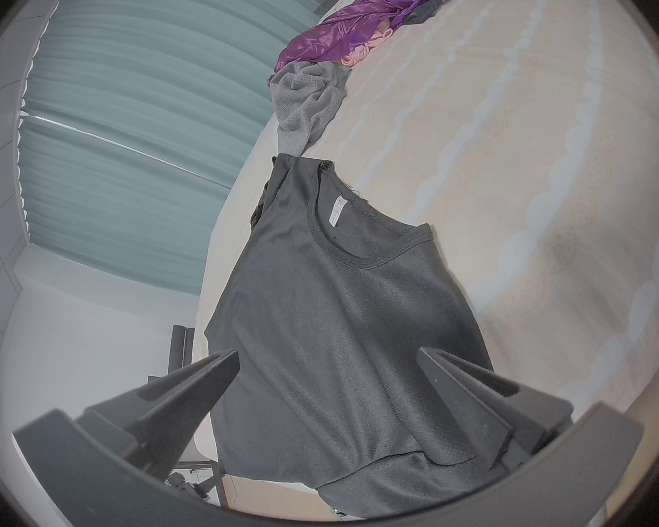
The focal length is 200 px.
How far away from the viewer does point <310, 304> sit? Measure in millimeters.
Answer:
The depth is 204 mm.
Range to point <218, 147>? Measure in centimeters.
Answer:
It's about 126.4 cm away.
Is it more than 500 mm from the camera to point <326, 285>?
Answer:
no
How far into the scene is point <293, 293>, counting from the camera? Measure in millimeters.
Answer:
Maybe 237 mm.
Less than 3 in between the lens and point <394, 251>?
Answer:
no
